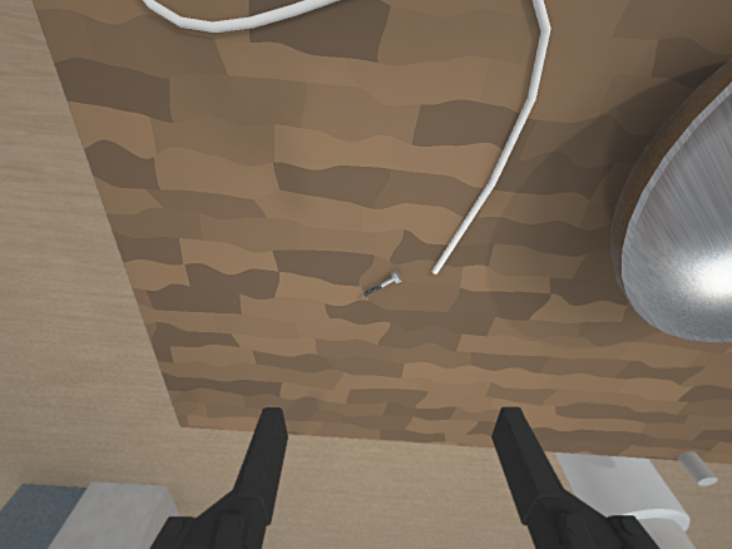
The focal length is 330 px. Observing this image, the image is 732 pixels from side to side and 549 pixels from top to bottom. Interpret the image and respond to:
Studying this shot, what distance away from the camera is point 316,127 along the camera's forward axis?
154 mm

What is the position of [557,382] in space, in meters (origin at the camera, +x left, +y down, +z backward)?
(-0.143, 0.082, -0.251)

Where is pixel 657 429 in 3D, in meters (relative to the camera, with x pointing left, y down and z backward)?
(-0.245, 0.131, -0.283)

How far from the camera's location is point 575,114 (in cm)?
15.2

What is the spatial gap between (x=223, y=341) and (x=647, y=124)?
10.50 inches

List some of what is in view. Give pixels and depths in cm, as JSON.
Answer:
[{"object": "bolt", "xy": [384, 283], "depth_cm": 19.7}, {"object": "cap", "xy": [697, 469], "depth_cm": 29.0}]

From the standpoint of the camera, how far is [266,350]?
0.767ft

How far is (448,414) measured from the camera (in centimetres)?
27.3

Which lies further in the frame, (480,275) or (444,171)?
(480,275)

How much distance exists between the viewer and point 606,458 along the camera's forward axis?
0.371m

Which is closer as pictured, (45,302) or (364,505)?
(45,302)

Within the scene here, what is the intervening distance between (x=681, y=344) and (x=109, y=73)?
1.193ft

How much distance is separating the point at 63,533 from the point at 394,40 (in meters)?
2.619

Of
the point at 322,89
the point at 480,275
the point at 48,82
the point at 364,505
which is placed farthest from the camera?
the point at 364,505

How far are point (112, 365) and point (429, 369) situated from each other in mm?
1600

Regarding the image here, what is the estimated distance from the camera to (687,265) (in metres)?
0.185

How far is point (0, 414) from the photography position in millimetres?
1548

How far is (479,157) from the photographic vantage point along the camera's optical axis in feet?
0.531
